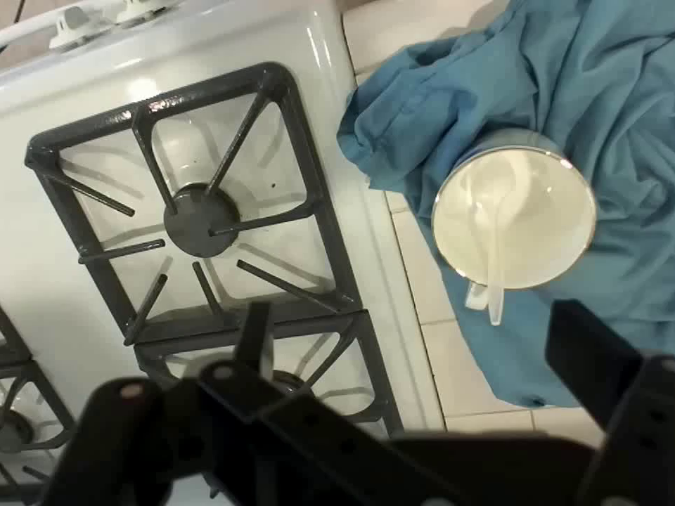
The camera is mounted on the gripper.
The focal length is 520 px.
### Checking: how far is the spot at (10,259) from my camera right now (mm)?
549

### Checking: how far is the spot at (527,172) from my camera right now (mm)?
310

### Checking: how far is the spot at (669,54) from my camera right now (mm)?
311

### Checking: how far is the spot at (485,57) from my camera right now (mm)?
323

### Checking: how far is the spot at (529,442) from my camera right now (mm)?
96

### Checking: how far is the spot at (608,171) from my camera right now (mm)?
331

